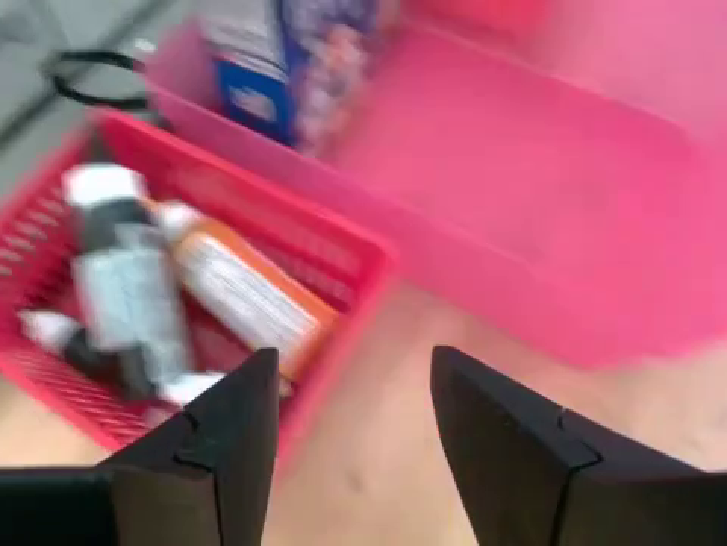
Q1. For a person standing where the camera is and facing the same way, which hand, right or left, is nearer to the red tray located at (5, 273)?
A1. Left.

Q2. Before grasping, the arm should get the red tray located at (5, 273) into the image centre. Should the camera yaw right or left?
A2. Left.

